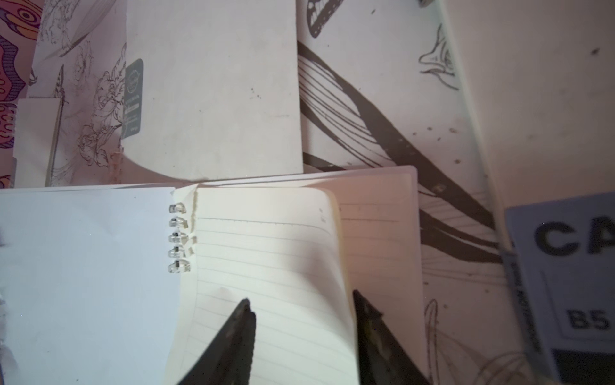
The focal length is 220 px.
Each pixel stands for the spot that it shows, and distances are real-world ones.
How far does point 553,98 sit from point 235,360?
14.4cm

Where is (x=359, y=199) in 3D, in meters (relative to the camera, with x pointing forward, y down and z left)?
(0.103, 0.005, -0.027)

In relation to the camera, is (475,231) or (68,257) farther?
(68,257)

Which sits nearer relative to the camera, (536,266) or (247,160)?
(536,266)

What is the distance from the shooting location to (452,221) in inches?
3.62

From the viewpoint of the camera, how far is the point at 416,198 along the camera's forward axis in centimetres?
9.7

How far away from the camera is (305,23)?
12.7 cm

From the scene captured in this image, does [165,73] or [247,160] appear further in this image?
[165,73]

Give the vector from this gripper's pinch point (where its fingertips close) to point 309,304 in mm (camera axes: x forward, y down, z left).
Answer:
(14, 4, -3)

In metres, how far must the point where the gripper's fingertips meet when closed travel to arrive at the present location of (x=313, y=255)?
0.03

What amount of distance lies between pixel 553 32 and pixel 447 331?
116 mm

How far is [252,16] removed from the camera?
0.462ft

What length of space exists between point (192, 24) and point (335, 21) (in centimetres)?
12.0

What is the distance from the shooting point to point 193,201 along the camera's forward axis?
0.482 ft

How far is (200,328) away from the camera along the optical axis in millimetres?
142

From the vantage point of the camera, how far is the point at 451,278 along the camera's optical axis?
0.09m

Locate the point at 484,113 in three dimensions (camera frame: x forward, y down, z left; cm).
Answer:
(8.9, -2.9, -7.5)

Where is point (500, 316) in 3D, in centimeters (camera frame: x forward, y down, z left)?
(8.3, 4.6, -7.7)

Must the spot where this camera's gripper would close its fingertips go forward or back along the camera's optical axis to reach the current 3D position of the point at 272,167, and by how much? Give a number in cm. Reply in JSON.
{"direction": "forward", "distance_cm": 3.2}

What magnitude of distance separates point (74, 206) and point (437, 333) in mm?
256

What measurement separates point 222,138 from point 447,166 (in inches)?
5.08

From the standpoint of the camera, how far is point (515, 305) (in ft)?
0.27

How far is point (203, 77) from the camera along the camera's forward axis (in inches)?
6.16

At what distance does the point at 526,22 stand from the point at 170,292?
0.23m

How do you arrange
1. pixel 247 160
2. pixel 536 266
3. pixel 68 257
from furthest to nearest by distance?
pixel 68 257 → pixel 247 160 → pixel 536 266

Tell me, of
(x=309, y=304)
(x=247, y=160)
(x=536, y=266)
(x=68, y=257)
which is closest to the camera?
(x=536, y=266)

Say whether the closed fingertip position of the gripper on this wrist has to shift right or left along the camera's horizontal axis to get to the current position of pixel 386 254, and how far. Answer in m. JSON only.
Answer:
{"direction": "right", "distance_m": 0.037}
